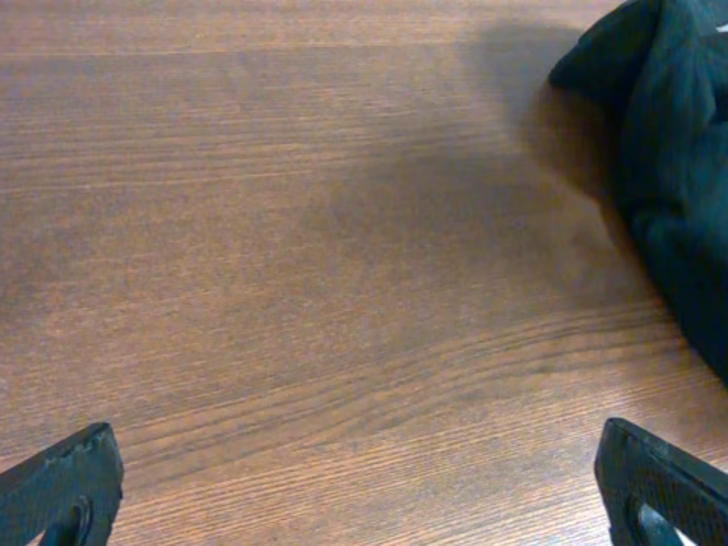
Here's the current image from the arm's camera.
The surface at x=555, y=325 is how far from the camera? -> Approx. 0.32 m.
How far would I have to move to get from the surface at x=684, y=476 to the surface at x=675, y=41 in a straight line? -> Approx. 0.35 m.
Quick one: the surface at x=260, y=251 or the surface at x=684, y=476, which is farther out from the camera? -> The surface at x=260, y=251.
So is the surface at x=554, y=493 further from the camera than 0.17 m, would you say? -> Yes.
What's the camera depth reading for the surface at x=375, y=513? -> Approx. 0.26 m.
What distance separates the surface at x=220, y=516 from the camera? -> Approx. 0.25 m.
